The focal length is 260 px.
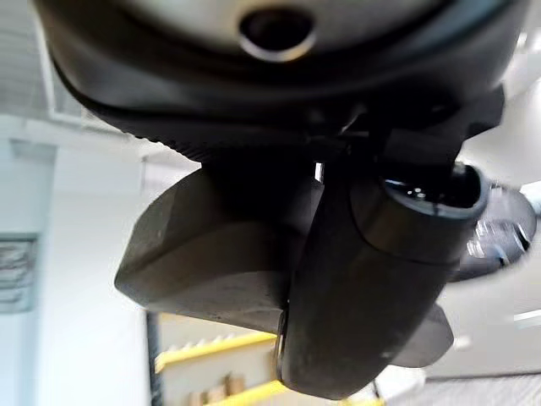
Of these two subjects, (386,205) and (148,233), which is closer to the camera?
(386,205)

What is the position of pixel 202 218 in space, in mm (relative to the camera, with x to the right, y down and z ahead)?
(-31, 2, 101)

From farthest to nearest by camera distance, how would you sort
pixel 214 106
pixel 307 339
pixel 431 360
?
pixel 431 360, pixel 307 339, pixel 214 106

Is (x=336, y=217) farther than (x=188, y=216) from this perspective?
No

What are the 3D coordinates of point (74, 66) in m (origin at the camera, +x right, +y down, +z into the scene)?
(-0.044, -0.031, 0.054)

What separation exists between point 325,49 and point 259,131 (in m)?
0.023

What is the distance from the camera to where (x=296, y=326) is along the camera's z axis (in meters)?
0.091

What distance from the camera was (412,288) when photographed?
0.068 metres

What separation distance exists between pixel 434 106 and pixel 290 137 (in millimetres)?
33

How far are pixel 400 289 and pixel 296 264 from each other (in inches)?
1.46

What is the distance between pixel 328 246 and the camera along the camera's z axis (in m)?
0.074

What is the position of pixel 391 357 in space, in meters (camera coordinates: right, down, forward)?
(0.037, 0.048, 0.087)

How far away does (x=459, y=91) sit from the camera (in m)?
0.055

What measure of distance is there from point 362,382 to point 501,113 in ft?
0.323

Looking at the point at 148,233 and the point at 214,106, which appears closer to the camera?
the point at 214,106

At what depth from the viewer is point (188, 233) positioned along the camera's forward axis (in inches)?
3.96

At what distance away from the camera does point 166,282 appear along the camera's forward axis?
0.360ft

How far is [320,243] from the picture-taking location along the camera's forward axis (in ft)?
0.253

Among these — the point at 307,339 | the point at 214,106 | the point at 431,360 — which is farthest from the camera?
the point at 431,360

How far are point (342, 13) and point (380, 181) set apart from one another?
3.4 centimetres

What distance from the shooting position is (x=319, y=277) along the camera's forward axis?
78 millimetres

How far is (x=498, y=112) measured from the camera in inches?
2.77

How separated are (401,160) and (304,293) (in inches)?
1.98
